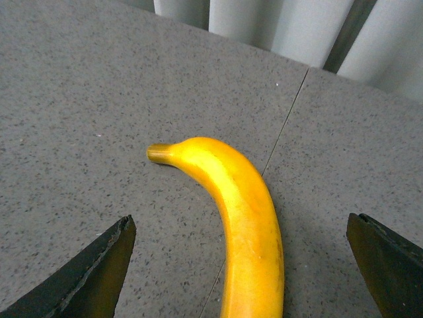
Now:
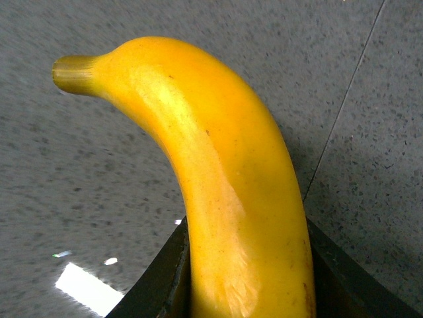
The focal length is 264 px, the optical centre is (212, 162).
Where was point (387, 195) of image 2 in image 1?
[298, 199]
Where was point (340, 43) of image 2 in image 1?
[274, 111]
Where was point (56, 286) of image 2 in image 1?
hidden
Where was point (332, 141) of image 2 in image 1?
[267, 168]
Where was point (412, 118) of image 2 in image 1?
[314, 156]
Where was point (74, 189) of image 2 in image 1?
[104, 194]
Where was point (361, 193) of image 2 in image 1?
[283, 198]
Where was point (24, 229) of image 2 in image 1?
[69, 219]
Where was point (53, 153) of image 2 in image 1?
[88, 171]
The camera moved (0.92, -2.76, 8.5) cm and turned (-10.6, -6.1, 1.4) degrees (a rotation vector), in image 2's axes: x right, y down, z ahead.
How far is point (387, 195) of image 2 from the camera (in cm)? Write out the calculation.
Match in image 1: (298, 199)
Lens distortion: small
Without the rotation = (298, 199) rotated by (10.6, 6.1, -1.4) degrees = (330, 148)
Parallax in x = 330 - 387 = -57 px
Pixels from centre = 330 - 212 = 118 px
Depth = (focal length * move right - pixels from centre * move ahead) / parallax = (264 * 0.92 - 118 * 8.5) / (-57) = (242.88 - 1003) / (-57) = -760.12 / (-57) = 13.3 cm
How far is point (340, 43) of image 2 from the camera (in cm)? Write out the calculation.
Match in image 1: (274, 111)
Lens distortion: small
Without the rotation = (274, 111) rotated by (10.6, 6.1, -1.4) degrees = (307, 53)
Parallax in x = 307 - 340 = -33 px
Pixels from centre = 307 - 212 = 95 px
Depth = (focal length * move right - pixels from centre * move ahead) / parallax = (264 * 0.92 - 95 * 8.5) / (-33) = (242.88 - 807.5) / (-33) = -564.62 / (-33) = 17.1 cm
